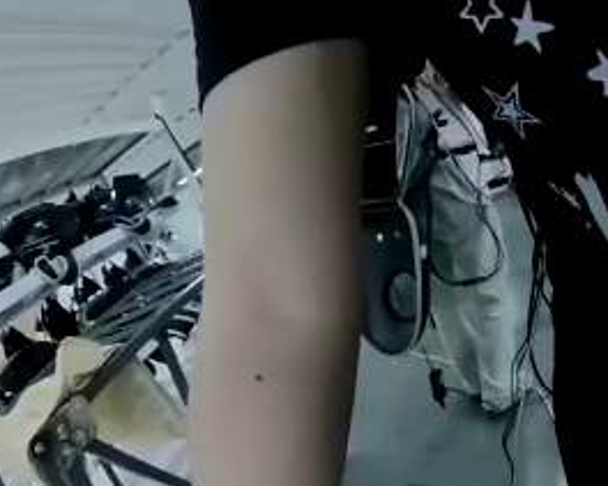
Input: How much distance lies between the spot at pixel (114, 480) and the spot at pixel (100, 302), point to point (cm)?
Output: About 93.9cm.
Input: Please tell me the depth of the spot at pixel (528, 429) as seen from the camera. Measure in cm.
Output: I'd estimate 89.4cm.
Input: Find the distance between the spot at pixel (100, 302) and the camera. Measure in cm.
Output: Depth: 153.2cm.
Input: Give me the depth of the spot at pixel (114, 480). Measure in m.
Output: Depth: 0.736m.
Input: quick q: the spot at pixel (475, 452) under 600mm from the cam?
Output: no
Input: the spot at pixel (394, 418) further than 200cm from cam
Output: no
